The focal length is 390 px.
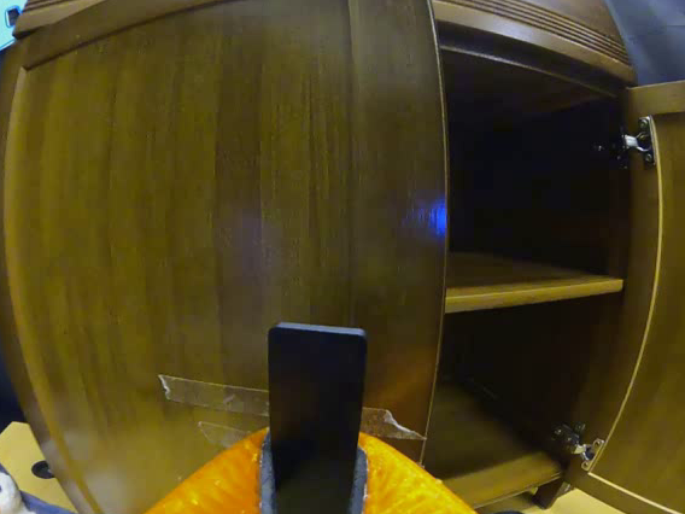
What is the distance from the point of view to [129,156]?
0.502 ft

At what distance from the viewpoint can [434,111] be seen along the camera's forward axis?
131 millimetres

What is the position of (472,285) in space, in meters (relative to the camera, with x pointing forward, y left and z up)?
(0.298, -0.105, -0.026)

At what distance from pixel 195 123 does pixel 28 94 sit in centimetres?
13.3

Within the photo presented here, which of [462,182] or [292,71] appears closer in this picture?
[292,71]

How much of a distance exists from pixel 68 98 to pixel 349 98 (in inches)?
5.93

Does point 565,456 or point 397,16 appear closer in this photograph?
point 397,16

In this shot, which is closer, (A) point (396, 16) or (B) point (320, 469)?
(B) point (320, 469)

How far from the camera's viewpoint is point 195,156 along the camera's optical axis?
149mm

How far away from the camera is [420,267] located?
0.463ft

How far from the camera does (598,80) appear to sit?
27.0 centimetres

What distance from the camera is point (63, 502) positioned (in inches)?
12.50

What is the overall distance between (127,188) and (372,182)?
0.111 metres

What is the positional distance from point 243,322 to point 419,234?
0.273ft

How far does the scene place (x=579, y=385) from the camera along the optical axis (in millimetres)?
359

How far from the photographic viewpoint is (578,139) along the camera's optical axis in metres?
0.356

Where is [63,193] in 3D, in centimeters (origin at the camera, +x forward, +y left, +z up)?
(16.0, 14.4, 3.9)

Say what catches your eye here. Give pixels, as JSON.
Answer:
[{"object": "dark flat handle", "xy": [317, 389]}]
